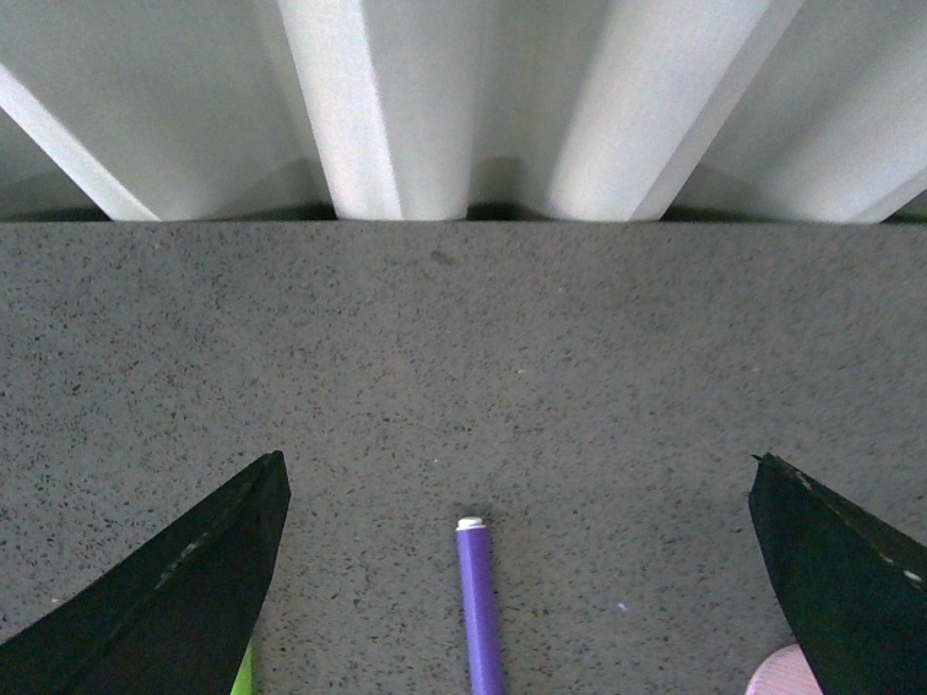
how much do i slide the jaws over and up or down so they're lined up on the purple pen

Left by 0.5 centimeters; down by 15.4 centimeters

How far away does the purple pen sit from the point where this was shot?

29.3 centimeters

